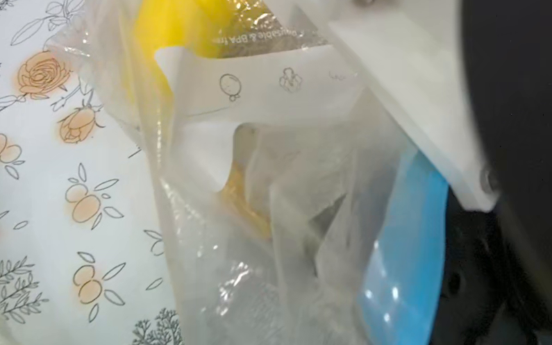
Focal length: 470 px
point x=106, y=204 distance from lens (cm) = 26.3
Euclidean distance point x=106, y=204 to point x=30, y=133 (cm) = 5.8
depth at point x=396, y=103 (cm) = 9.8
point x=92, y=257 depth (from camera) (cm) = 25.5
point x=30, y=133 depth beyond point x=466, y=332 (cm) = 17.3
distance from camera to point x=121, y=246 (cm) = 25.4
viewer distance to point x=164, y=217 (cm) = 24.8
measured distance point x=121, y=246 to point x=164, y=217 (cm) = 2.3
